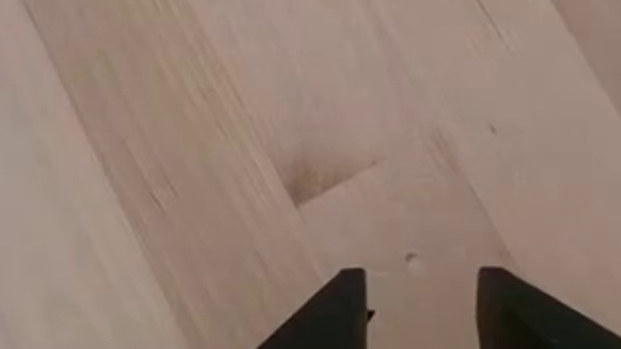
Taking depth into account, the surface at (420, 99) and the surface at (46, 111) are 11.5 centimetres apart.
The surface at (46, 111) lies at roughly 20.6 centimetres from the camera.
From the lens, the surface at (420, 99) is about 18.9 centimetres away.
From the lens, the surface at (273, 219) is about 19.1 centimetres away.
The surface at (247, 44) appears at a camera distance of 19.9 centimetres.
